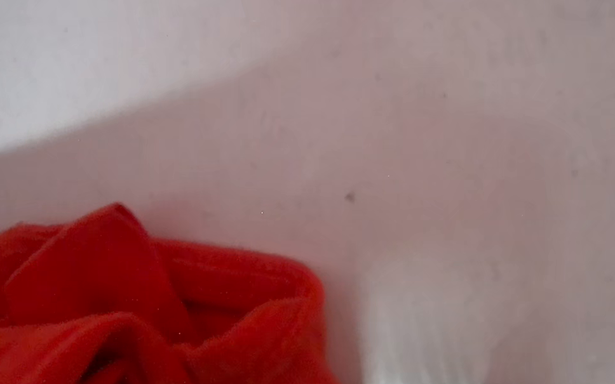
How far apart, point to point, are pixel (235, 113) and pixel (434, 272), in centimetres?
6.2cm

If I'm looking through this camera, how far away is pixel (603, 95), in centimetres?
8.8cm

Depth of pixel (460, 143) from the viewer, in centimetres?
9.7cm

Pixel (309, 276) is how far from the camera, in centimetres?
10.7cm

